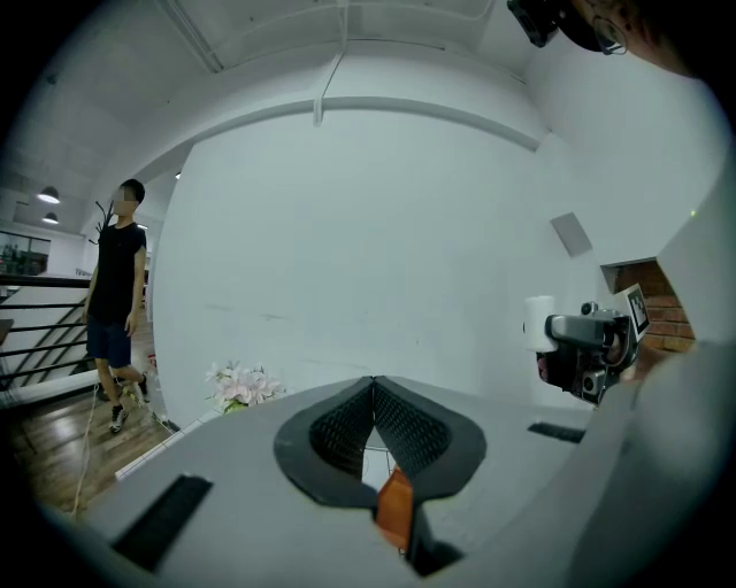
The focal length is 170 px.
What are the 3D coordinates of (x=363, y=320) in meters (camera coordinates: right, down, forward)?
(-0.020, 0.104, 0.629)

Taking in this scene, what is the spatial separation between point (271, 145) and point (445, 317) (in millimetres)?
1161

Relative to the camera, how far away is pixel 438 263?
2.057 feet

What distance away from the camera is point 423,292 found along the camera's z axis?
2.054 feet

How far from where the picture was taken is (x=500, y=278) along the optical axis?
0.620 metres

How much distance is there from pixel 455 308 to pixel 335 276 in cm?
47.3

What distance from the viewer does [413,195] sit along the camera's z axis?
635 millimetres

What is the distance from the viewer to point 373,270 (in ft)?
2.075

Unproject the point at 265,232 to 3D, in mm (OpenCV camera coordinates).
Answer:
(-442, -256, 649)

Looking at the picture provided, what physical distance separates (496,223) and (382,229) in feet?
1.649

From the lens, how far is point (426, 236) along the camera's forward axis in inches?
24.81

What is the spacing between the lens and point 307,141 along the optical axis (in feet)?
2.143

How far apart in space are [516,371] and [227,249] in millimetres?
1432

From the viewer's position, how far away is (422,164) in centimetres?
63.7
